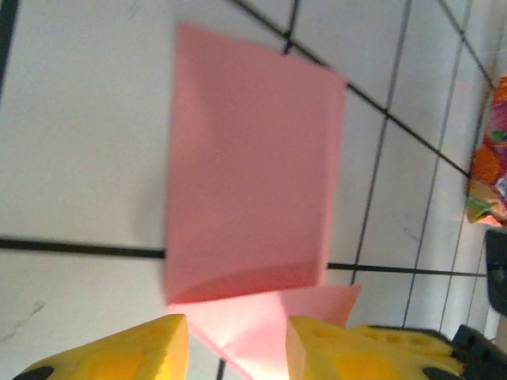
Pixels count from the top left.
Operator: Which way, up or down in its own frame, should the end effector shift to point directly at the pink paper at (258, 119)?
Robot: Up.
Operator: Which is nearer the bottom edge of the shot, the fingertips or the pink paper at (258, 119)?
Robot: The fingertips.
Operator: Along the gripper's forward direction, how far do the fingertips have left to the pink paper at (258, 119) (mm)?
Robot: 78 mm.
